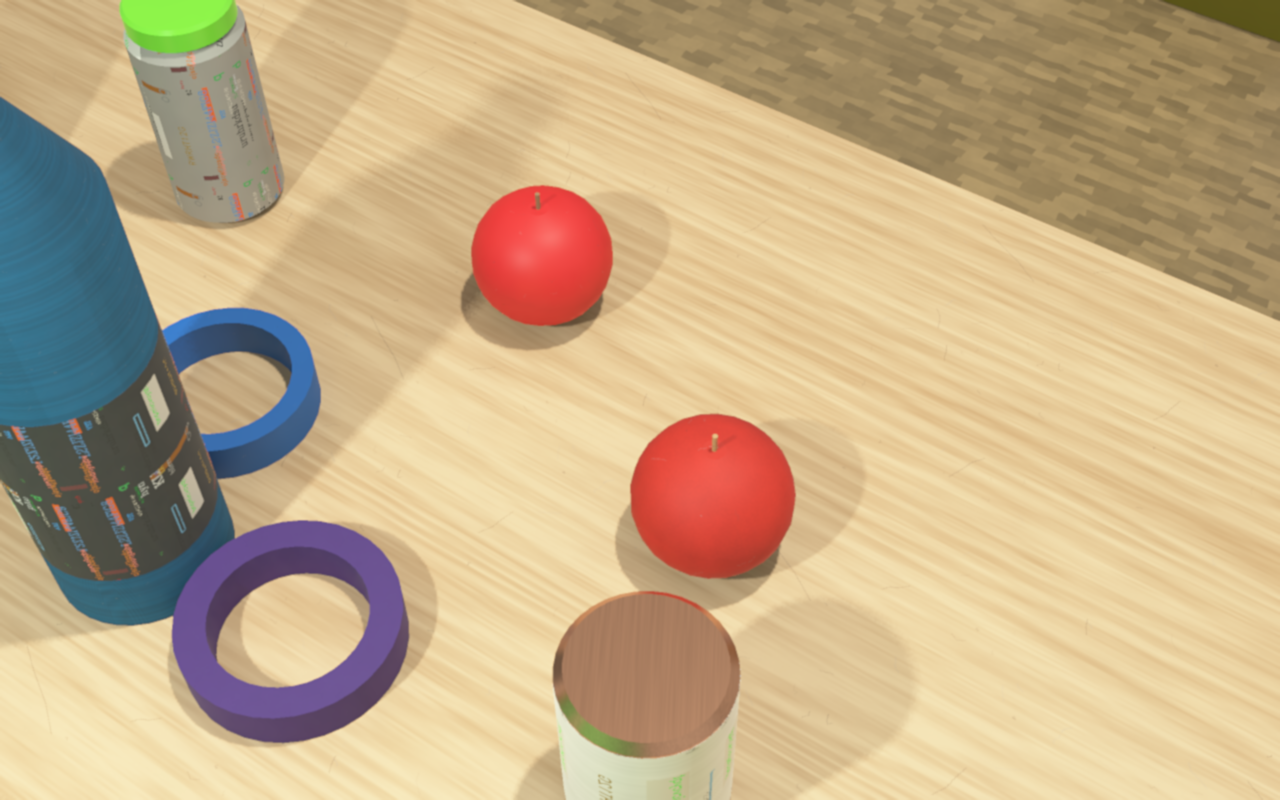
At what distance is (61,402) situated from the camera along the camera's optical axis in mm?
625

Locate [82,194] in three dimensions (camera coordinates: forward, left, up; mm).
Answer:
(591, 211, 78)

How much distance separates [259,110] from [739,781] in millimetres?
462

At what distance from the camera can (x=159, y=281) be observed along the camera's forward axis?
0.897m

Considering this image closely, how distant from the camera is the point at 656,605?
2.062ft

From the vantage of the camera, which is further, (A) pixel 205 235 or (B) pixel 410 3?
(B) pixel 410 3

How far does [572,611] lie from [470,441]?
0.118 m

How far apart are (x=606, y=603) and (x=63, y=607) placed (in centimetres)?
29.7

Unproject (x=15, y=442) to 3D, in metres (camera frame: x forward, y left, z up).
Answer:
(0.642, 0.256, -0.017)

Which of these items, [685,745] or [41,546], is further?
[41,546]

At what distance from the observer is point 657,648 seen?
24.25 inches

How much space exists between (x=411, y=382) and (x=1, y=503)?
0.713ft

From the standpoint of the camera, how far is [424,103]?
3.257 feet

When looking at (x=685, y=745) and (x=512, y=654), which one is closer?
(x=685, y=745)

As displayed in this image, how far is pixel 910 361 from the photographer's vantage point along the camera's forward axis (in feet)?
2.798

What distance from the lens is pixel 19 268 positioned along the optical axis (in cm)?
57.3

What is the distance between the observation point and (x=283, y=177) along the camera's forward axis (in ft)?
3.076
